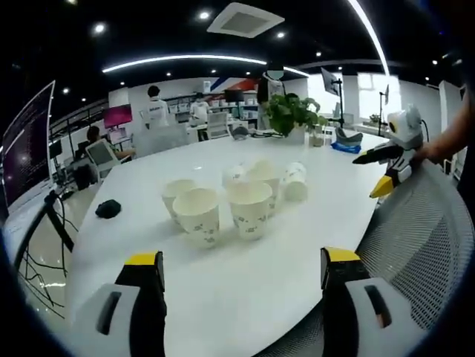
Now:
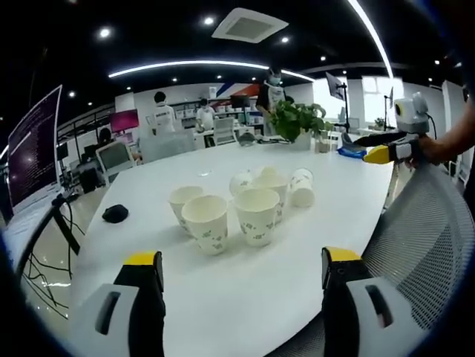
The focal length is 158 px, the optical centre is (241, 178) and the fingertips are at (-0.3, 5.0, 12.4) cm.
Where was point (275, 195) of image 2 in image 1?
[268, 188]
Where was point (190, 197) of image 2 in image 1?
[182, 190]
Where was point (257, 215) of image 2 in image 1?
[249, 208]
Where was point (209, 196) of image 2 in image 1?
[201, 189]
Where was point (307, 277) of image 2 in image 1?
[301, 269]
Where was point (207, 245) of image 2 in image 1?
[199, 238]
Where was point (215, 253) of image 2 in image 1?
[207, 246]
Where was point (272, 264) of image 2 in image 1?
[265, 257]
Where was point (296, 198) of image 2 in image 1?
[289, 192]
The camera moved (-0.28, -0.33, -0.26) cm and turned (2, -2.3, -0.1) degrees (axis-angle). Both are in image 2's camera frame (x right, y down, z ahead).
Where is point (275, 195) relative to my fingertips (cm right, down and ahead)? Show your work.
In image 1: (268, 188)
Lens distortion: small
Corrected for the turn = (268, 188) rotated by (-2, 2.3, 0.1) degrees = (275, 194)
Shift in y = 194 - 195 = -1 px, too small to triangulate
Depth by eye ≈ 25.5 cm
Right of the camera ≈ 5.7 cm
Down from the camera ≈ 2.8 cm
From the fingertips = (right, down, depth) - fingertips = (5.7, 2.8, 25.5) - (-0.3, 5.0, 12.4) = (6.0, -2.2, 13.1) cm
Between the fingers? no
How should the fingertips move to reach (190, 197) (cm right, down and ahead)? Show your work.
In image 1: (182, 190)
Lens distortion: small
Corrected for the turn = (182, 190) rotated by (-2, 2.3, 0.1) degrees = (189, 195)
Shift in y = 195 - 197 = -2 px, too small to triangulate
Depth by eye ≈ 29.3 cm
Right of the camera ≈ -9.9 cm
Down from the camera ≈ 3.7 cm
From the fingertips = (right, down, depth) - fingertips = (-9.9, 3.7, 29.3) - (-0.3, 5.0, 12.4) = (-9.6, -1.3, 16.9) cm
Between the fingers? no
